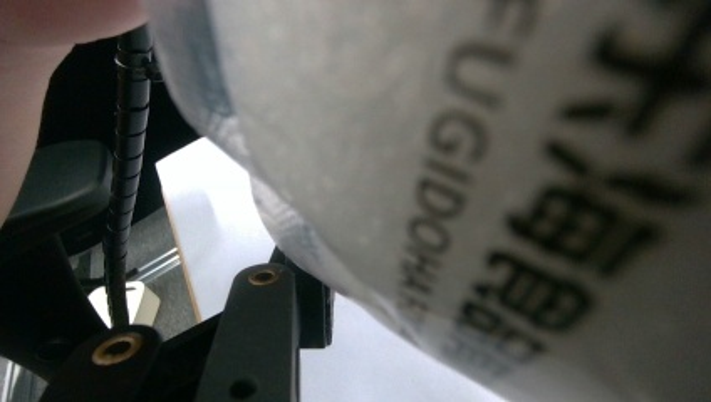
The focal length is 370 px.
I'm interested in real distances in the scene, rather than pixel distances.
Euclidean distance point x=255, y=309 to point x=72, y=314: 33.8 centimetres.
camera-to-point x=262, y=237 distance: 28.6 centimetres.
farther from viewpoint point x=255, y=309 vs point x=327, y=372: Point x=327, y=372.
